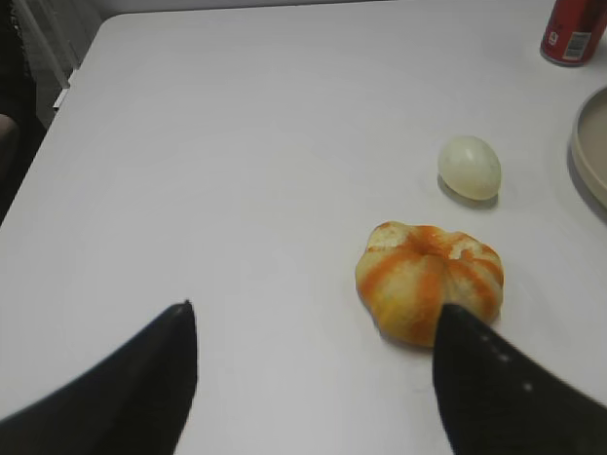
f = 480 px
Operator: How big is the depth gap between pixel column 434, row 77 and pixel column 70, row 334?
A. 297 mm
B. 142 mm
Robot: B. 142 mm
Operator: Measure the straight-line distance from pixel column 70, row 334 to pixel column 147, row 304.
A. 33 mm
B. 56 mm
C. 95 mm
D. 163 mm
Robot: B. 56 mm
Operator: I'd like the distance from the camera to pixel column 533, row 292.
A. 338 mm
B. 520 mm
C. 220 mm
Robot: A. 338 mm
